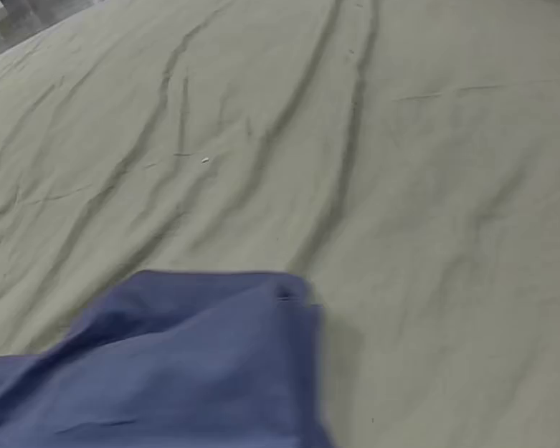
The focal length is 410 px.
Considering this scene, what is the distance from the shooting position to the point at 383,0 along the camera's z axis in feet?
1.824

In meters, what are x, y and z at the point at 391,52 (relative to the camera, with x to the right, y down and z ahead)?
(0.138, -0.194, 0.450)

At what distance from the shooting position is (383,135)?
35.5cm

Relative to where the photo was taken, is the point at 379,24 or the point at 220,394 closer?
the point at 220,394

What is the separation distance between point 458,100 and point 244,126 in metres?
0.212

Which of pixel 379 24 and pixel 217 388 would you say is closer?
pixel 217 388

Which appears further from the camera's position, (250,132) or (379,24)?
(379,24)

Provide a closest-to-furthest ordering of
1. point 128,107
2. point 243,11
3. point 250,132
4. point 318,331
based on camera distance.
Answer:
point 318,331, point 250,132, point 128,107, point 243,11

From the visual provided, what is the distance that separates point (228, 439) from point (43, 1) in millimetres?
5002

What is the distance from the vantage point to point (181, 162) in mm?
373

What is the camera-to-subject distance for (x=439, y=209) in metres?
0.297

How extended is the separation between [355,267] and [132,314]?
0.148 metres

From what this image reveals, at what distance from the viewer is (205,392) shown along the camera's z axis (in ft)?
0.637

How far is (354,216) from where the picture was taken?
301 millimetres

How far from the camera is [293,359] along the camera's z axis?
20.8 centimetres

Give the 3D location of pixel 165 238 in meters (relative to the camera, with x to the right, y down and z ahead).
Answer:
(-0.089, 0.010, 0.312)

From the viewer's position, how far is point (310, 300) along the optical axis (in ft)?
0.844

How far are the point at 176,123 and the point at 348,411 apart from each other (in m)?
0.327

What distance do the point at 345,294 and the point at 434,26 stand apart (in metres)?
0.408

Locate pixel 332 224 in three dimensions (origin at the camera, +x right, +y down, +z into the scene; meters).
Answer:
(0.038, -0.001, 0.299)

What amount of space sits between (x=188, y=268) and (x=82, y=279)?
93 mm

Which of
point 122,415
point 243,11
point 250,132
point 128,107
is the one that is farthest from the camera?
point 243,11

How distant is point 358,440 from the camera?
0.200 metres
